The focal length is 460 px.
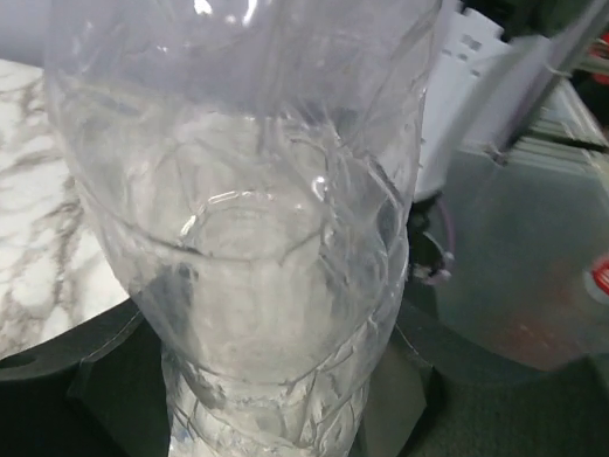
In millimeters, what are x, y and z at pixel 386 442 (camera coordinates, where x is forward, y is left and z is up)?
(94, -17, -44)

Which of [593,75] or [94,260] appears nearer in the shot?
[94,260]

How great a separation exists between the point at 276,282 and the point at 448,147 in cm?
43.3

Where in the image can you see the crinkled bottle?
(253,224)

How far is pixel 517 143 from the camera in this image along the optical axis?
841 millimetres

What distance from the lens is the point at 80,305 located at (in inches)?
19.66

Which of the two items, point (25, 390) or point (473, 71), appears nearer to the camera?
point (25, 390)

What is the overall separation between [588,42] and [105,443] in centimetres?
82.7

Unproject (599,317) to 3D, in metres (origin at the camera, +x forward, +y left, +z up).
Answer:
(0.659, -0.418, -0.126)

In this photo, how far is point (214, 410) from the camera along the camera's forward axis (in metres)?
0.077

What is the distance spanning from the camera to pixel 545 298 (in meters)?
0.659

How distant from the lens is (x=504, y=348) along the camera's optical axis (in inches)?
23.18

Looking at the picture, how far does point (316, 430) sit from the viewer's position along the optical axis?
0.262 feet

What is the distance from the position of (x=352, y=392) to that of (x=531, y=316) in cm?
63.4

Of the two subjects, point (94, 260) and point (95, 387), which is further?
point (94, 260)

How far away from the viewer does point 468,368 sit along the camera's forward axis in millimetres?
71

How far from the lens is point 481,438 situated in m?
0.055

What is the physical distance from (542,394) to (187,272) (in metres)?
0.048
